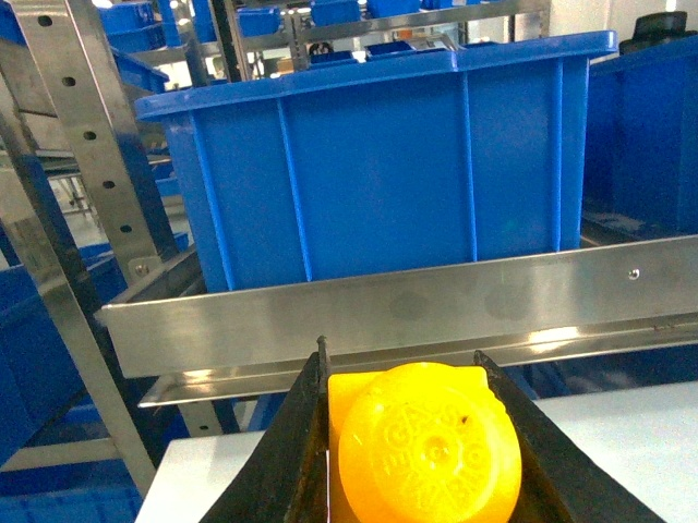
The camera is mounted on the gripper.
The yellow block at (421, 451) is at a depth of 64 millimeters.
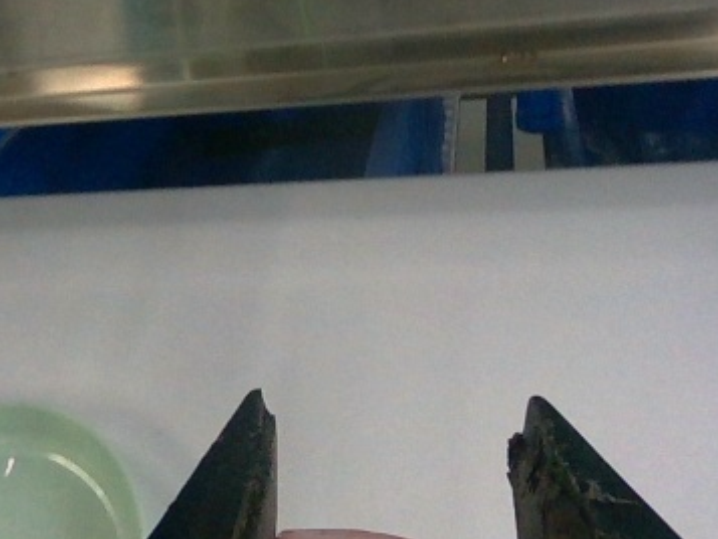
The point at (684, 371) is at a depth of 342 millimeters.
